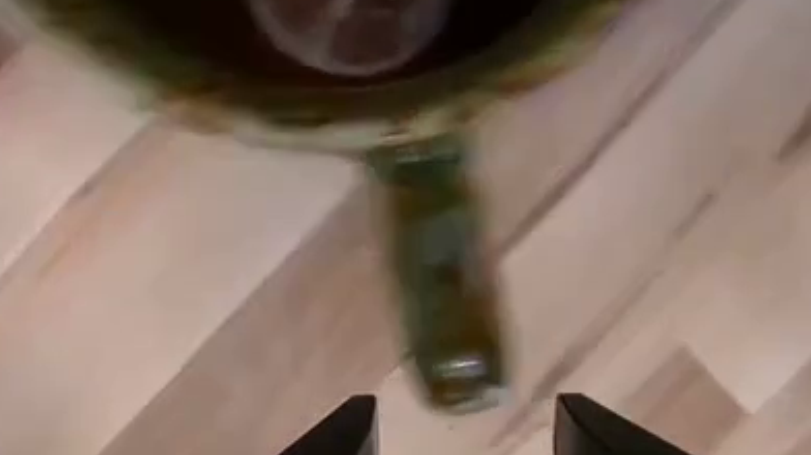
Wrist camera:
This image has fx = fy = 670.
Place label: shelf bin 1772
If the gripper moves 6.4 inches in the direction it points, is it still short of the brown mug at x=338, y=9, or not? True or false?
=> false
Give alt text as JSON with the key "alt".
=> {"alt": "Blurry close view of a dark green and brown round vessel with a handle, above pale wood, with dark gripper tips at the bottom edge"}
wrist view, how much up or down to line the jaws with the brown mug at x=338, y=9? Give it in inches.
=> up: 2.7
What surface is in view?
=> It is a pale wooden surface with diagonal plank lines.
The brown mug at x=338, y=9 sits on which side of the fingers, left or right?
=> left
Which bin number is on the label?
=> Bin 1772
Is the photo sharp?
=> No, it's quite blurry.
